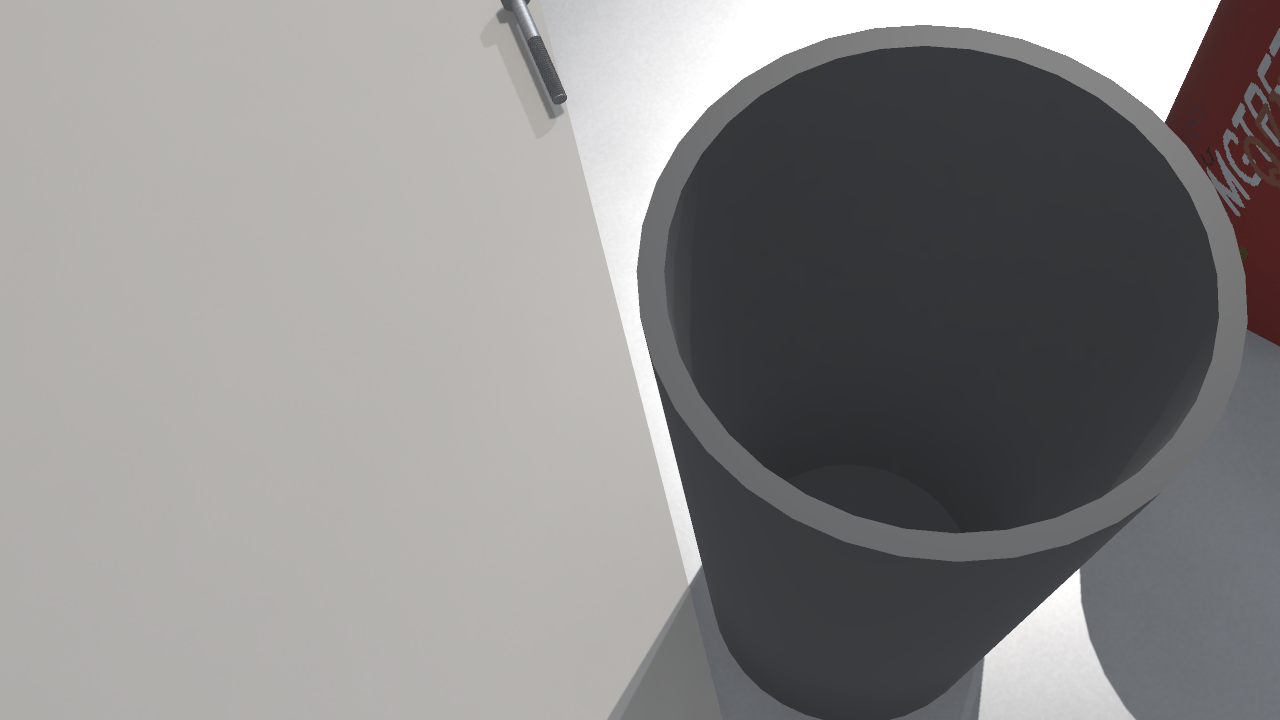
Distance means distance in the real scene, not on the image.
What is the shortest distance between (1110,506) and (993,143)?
0.056 m

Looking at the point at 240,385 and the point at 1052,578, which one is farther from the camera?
the point at 240,385

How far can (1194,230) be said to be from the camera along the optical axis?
191mm

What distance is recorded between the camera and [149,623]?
0.284m

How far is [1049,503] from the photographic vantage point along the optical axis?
0.793ft

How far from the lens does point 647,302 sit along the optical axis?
186 mm

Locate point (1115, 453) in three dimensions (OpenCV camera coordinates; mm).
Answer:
(59, 12, 213)

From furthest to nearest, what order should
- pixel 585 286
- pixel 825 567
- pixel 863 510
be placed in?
pixel 585 286 → pixel 863 510 → pixel 825 567

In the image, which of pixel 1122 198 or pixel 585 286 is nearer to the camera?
pixel 1122 198

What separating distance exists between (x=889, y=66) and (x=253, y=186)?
0.155 meters

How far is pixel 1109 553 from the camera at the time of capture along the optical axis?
287mm

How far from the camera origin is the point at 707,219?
205 mm

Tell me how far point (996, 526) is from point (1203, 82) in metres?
0.080

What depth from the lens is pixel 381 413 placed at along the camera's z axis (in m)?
0.300

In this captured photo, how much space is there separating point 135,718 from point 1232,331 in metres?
0.183

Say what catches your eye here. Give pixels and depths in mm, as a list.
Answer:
- cup (925, 348): 255 mm

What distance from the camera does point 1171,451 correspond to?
0.177 m

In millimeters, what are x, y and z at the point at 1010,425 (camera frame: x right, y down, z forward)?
(54, 10, 253)
